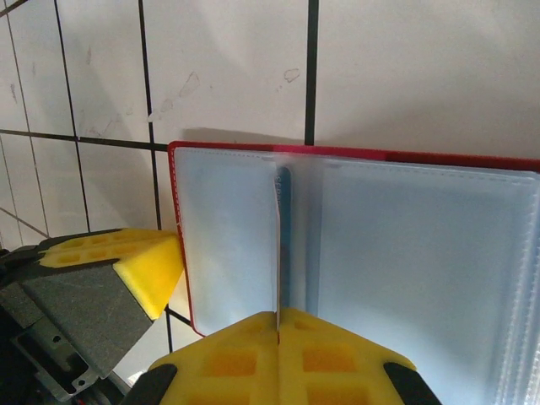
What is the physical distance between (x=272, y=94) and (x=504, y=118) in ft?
0.24

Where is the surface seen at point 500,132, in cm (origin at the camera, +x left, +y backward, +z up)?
(-5.7, -8.2, 1.8)

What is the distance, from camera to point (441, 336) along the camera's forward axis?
0.09m

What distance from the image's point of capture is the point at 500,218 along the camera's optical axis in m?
0.08

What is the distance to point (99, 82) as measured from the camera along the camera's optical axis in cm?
20.1

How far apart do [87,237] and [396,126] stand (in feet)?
0.52

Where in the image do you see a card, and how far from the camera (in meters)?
(277, 245), 0.122 meters

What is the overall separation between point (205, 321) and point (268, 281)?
2.12 inches

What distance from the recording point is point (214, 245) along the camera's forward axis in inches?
5.74

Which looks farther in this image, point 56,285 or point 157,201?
point 157,201

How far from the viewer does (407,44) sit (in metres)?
0.09

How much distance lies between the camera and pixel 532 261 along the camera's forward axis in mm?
76

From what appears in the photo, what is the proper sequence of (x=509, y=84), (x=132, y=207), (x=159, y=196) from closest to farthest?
(x=509, y=84) → (x=159, y=196) → (x=132, y=207)

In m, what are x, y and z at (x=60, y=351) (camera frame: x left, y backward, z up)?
(0.095, -0.149, -0.066)

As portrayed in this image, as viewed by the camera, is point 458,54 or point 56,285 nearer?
point 458,54

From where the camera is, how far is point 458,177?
8.3 cm

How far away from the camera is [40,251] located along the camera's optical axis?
161 mm

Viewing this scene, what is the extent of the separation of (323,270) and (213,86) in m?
0.09
